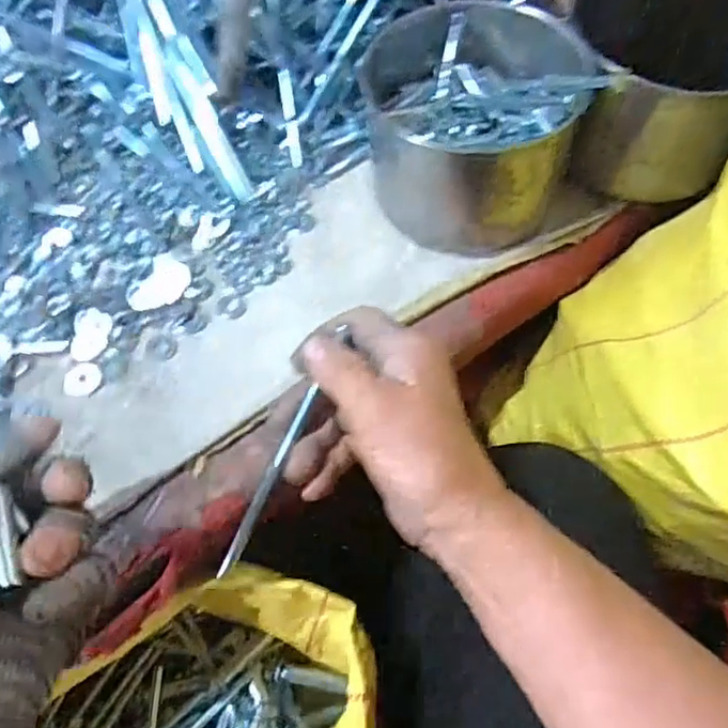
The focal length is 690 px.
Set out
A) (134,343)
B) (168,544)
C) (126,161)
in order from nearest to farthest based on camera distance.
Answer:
(168,544), (134,343), (126,161)

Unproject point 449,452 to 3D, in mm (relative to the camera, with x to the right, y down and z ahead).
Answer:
(38, 40, 309)

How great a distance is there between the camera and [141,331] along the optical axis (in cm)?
43.8

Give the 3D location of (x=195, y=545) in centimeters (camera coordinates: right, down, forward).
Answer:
(-9.2, 9.9, 37.7)

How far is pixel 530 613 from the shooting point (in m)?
0.302

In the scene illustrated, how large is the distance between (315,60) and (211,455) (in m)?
0.284

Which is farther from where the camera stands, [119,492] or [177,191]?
[177,191]

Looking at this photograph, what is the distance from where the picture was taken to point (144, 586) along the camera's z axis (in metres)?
0.375

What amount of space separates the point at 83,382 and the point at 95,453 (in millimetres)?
48

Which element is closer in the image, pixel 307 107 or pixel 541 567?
pixel 541 567

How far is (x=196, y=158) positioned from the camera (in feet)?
1.607

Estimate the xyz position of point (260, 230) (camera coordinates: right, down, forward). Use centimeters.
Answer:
(-7.0, -9.0, 47.1)

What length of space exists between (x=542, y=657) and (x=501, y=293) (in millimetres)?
230

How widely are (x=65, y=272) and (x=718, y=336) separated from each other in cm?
38.5

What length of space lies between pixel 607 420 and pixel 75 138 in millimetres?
412

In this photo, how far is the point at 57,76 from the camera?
1.651 feet

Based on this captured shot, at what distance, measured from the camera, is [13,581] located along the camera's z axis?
26.7cm

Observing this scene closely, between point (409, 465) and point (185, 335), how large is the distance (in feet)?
0.655

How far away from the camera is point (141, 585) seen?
1.227 ft

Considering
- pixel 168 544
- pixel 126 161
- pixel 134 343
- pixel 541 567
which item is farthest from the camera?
pixel 126 161

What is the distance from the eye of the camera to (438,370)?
13.13 inches

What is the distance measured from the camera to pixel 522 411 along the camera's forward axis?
486 millimetres

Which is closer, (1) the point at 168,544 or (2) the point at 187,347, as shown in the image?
(1) the point at 168,544
